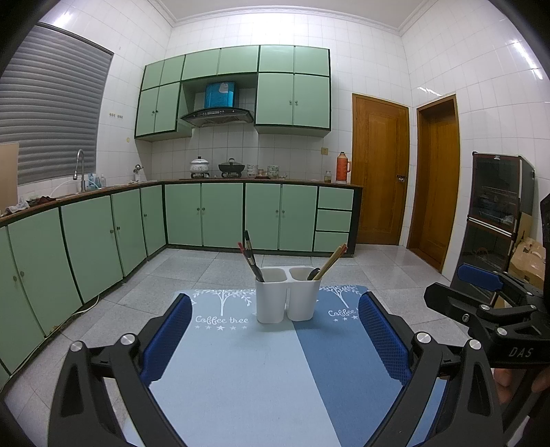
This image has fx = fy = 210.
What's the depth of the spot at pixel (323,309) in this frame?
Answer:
0.53 metres.
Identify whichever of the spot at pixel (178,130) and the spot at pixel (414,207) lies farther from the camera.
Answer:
The spot at pixel (414,207).
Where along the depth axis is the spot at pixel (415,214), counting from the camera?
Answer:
2.40 metres.
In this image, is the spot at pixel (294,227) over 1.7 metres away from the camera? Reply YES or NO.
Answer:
YES.
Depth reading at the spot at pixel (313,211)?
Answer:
2.08 metres.
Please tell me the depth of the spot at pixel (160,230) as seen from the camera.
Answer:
2.06 metres.
